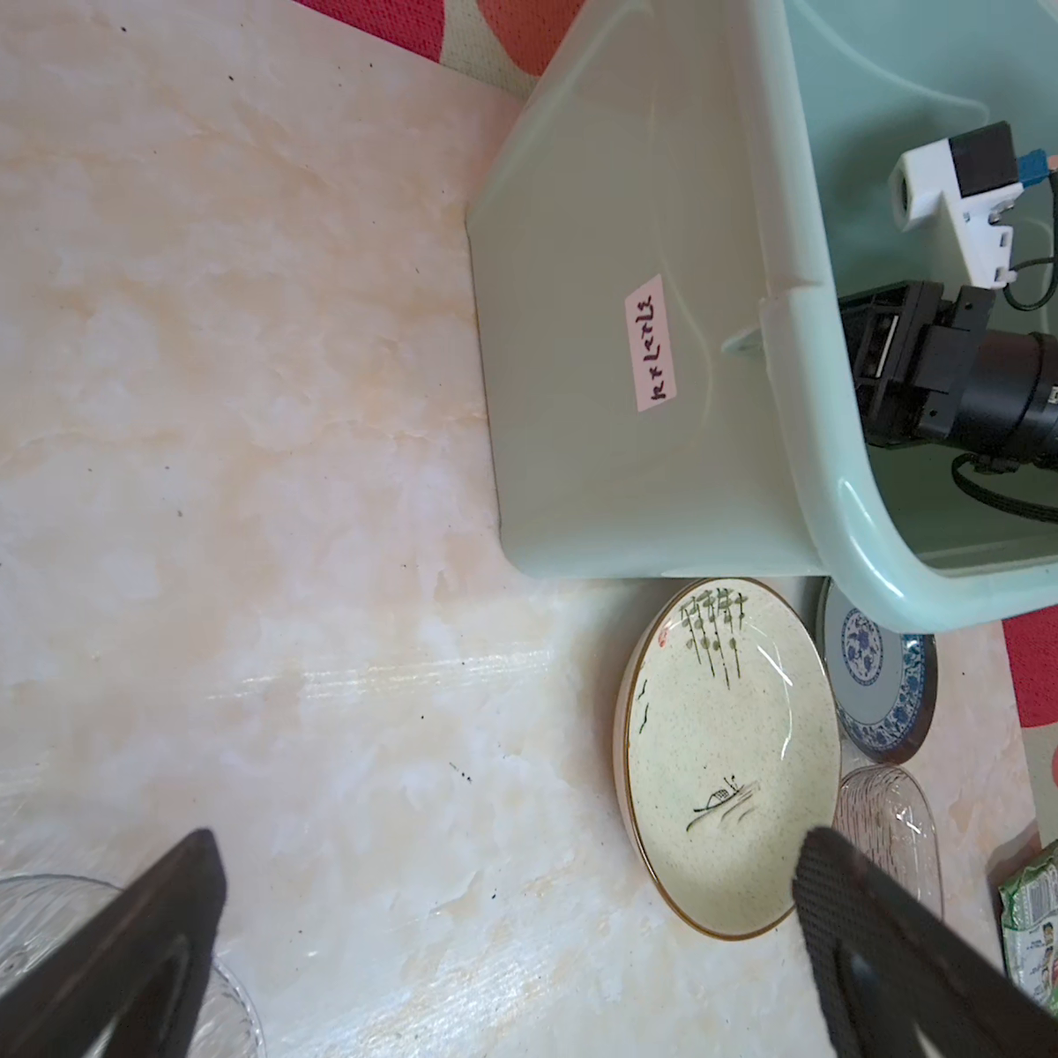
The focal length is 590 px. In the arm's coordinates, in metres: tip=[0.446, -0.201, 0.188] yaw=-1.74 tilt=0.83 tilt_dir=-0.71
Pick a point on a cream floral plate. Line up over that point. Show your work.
Cream floral plate: pixel (728, 714)
Where the gripper would land: (295, 741)
Error right in the image: about 0.257 m
Error up in the image: about -0.003 m
Image right, in the arm's axes = (cos(yaw), sin(yaw)) = (cos(-1.74), sin(-1.74)) = (-0.168, -0.986)
Image up, in the arm's axes = (-sin(yaw), cos(yaw)) = (0.986, -0.168)
Move = error right * image right + error up * image up = 0.257 * (-0.168, -0.986) + (-0.003) * (0.986, -0.168) = (-0.046, -0.253) m
Goal = tip + move = (0.446, -0.201) + (-0.046, -0.253) = (0.400, -0.454) m
Distance to move = sqrt((-0.046)^2 + (-0.253)^2) = 0.257 m
Lined up before the move (within 0.02 m)? 0.257 >= 0.02, so no
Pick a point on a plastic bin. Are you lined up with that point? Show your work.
Plastic bin: pixel (658, 170)
Where the gripper would land: (295, 741)
Error right in the image: about 0.071 m
Error up in the image: about 0.170 m
Image right, in the arm's axes = (cos(yaw), sin(yaw)) = (cos(-1.74), sin(-1.74)) = (-0.168, -0.986)
Image up, in the arm's axes = (-sin(yaw), cos(yaw)) = (0.986, -0.168)
Move = error right * image right + error up * image up = 0.071 * (-0.168, -0.986) + 0.170 * (0.986, -0.168) = (0.156, -0.099) m
Goal = tip + move = (0.446, -0.201) + (0.156, -0.099) = (0.602, -0.300) m
Distance to move = sqrt(0.156^2 + (-0.099)^2) = 0.185 m
Lined up (within 0.02 m)? 0.185 >= 0.02, so no
